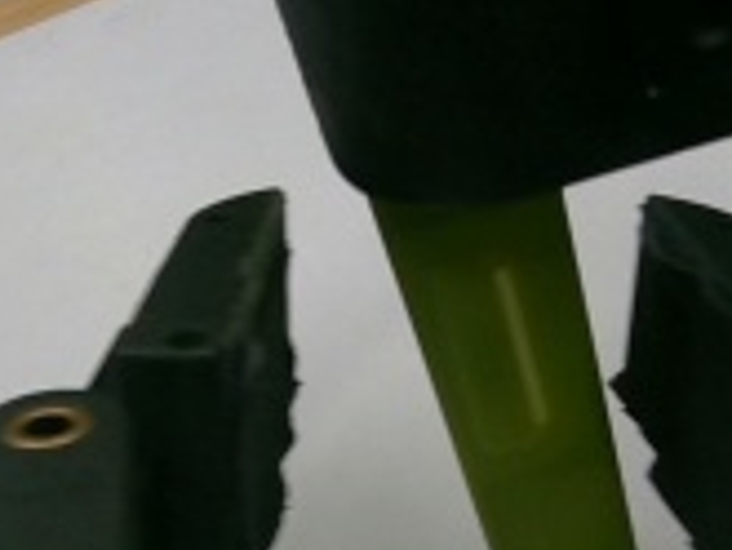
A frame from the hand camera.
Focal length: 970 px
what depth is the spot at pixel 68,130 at 408 millimetres, roughly.
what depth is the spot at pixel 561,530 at 90 millimetres, roughly.
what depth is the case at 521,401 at 90 millimetres, roughly.
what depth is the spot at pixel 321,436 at 260 millimetres, roughly.
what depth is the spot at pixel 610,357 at 288 millimetres, roughly.
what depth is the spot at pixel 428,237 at 81 millimetres, roughly.
